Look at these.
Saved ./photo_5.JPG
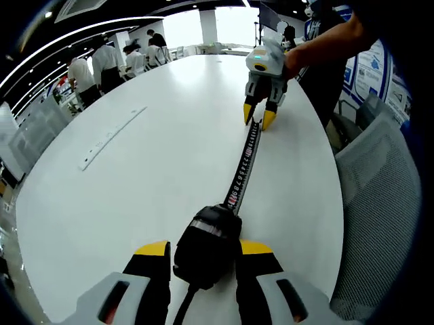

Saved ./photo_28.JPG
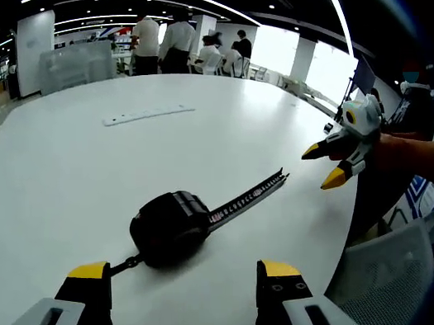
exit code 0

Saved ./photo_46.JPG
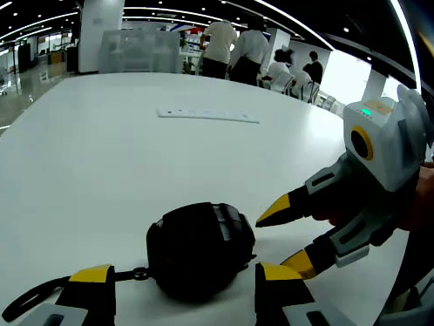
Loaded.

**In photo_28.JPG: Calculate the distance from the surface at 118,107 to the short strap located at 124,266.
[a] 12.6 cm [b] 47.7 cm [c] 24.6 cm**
b

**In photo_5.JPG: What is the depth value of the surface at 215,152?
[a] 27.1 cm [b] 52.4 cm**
a

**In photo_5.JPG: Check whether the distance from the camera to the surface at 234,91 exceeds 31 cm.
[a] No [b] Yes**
b

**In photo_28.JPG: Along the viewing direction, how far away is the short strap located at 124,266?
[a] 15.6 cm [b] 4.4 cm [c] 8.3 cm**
a

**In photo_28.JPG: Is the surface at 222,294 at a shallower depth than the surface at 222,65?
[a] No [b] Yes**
b

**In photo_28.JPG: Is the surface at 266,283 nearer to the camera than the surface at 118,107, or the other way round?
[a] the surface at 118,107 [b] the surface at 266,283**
b

